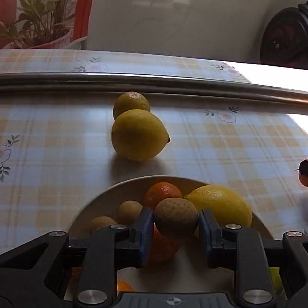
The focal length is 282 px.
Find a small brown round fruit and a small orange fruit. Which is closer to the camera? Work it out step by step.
Small brown round fruit: at (176, 217), depth ~ 13.8 cm
Small orange fruit: at (307, 181), depth ~ 31.2 cm
Compare the depths: 13.8 < 31.2
Answer: small brown round fruit
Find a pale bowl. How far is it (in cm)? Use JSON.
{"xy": [105, 200], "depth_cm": 24.3}
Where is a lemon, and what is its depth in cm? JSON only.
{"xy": [223, 204], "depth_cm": 23.2}
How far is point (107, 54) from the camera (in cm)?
49.2
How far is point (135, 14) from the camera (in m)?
1.342
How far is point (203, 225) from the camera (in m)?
0.125
